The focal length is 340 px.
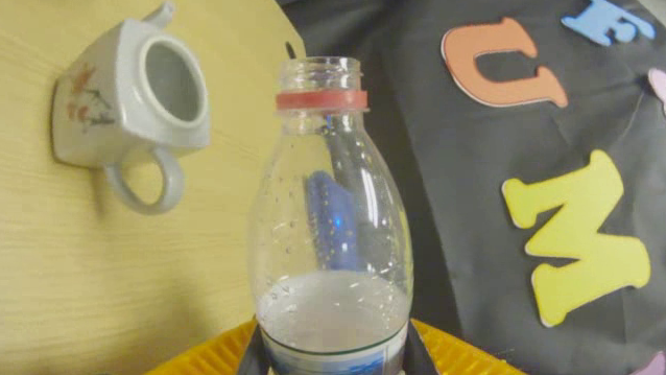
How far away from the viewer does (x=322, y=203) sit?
98 millimetres

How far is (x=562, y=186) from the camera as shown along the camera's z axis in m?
0.62

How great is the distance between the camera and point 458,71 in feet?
2.26

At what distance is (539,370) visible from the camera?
0.50 metres

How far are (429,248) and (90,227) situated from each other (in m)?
0.64

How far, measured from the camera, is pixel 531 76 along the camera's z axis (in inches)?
25.72

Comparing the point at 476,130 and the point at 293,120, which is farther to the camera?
the point at 476,130

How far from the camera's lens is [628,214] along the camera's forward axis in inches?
21.67

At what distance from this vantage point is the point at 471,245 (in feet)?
2.12

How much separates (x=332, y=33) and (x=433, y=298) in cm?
71.8

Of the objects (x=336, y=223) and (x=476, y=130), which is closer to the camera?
(x=336, y=223)

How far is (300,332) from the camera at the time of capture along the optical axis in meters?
0.10

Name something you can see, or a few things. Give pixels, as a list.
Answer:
- water bottle (330,255)
- open teapot (129,102)

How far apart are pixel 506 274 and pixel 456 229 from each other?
5.88 inches

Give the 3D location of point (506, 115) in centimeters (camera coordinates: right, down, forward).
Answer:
(37.7, -18.2, 67.0)

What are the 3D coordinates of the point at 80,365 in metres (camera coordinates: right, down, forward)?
(-0.097, 0.075, 0.087)

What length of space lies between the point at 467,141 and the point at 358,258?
0.67 m

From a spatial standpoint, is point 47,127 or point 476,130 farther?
point 476,130
